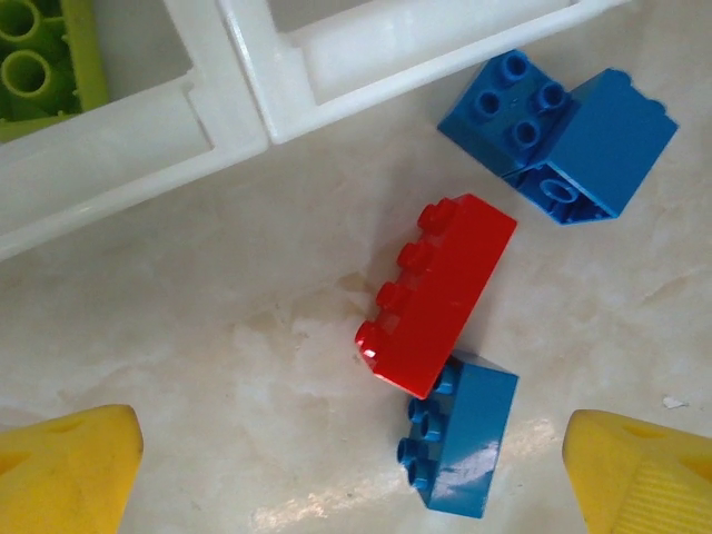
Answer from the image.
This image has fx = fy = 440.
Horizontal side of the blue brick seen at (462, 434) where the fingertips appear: left
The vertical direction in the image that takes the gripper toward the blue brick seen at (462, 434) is down.
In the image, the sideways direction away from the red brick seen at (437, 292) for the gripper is left.
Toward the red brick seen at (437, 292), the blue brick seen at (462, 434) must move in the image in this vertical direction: up.
